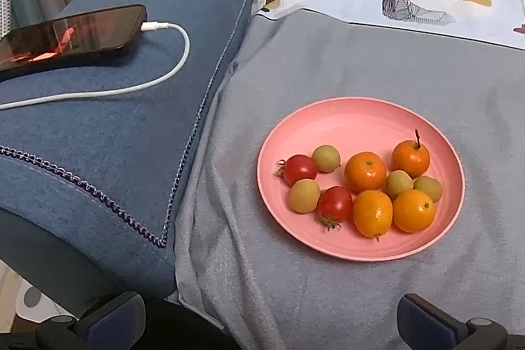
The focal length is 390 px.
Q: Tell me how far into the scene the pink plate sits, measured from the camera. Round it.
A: About 16 inches
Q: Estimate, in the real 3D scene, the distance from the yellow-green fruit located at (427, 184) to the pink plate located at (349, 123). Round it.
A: About 5 inches
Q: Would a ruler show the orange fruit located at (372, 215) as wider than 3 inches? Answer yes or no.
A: No
